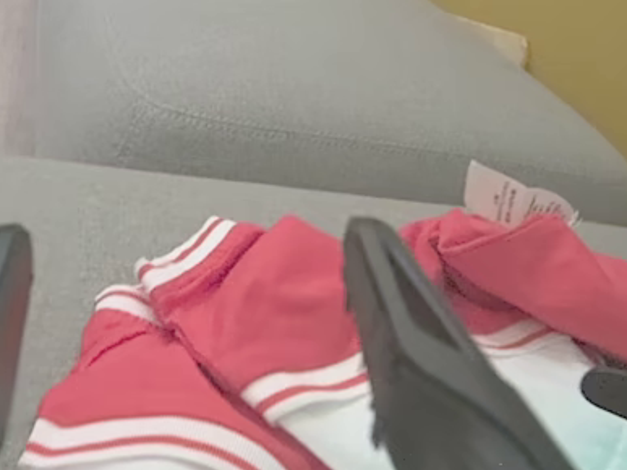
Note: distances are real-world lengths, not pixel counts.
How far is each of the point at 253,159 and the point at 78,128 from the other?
164mm

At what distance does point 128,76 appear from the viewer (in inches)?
25.94

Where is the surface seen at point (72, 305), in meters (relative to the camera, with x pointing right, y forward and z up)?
(-0.096, 0.308, -0.029)

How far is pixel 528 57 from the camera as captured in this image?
1.097 meters

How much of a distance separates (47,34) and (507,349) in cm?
81.2

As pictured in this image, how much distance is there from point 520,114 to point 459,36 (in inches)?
8.93

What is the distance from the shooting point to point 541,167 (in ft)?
2.523

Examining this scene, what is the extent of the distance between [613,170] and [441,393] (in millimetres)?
806

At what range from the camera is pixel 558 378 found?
1.067 ft

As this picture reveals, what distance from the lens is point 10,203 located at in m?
0.366

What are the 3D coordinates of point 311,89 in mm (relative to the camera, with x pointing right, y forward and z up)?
(-3, 704, 129)

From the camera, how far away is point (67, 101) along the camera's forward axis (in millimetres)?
727

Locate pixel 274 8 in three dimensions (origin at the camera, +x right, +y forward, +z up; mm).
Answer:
(-42, 833, 240)

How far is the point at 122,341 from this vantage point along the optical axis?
0.919ft

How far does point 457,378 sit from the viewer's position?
80 millimetres

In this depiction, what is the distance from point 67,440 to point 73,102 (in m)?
0.523

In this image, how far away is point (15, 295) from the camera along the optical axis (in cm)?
9.1
